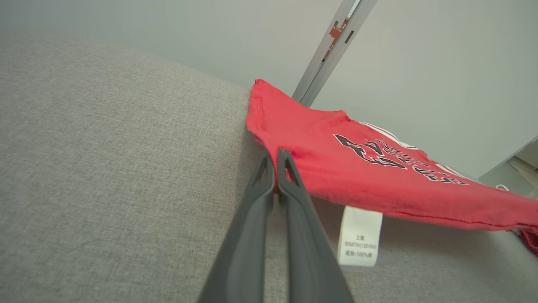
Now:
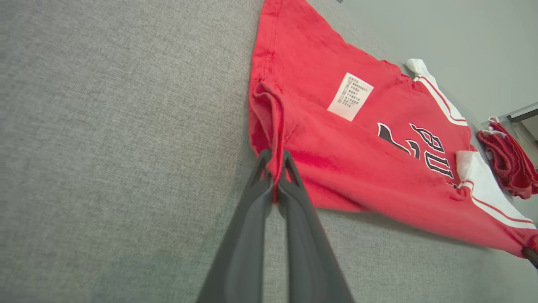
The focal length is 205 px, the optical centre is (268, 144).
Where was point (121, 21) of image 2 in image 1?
[54, 246]
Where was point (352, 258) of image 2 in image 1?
out of view
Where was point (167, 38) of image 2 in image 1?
[114, 251]
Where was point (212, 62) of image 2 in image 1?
[172, 268]
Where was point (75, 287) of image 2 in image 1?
out of view
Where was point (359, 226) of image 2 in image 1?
out of view
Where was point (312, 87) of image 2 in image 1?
hidden
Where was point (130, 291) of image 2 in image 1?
out of view
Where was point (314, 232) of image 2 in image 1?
on the gripper
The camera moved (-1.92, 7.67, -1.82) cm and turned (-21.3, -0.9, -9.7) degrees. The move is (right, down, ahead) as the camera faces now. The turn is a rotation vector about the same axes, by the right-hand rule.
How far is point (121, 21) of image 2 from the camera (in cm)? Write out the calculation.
In image 1: (54, 246)
Lens distortion: too large to triangulate
Estimated depth ≈ 13.2 cm
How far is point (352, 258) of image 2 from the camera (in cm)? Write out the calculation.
In image 1: out of view, so can't triangulate
Estimated depth ≈ 16.3 cm
